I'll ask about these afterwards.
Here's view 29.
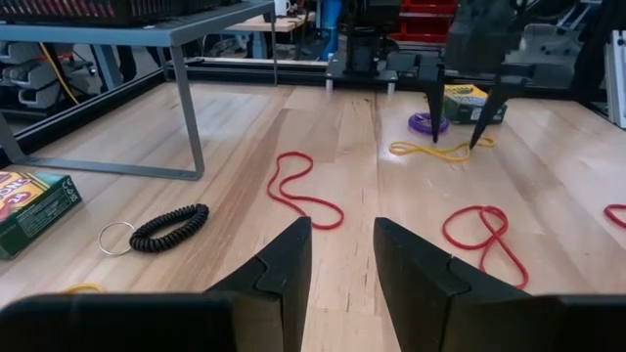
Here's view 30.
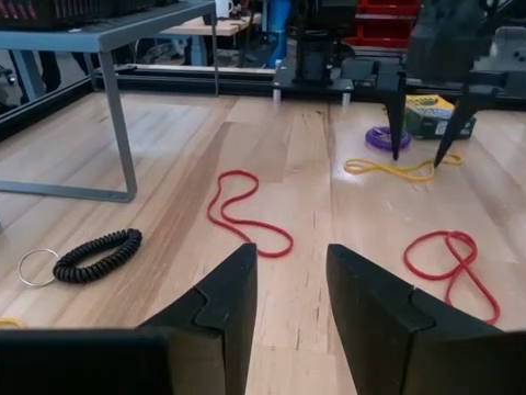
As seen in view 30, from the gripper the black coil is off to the left.
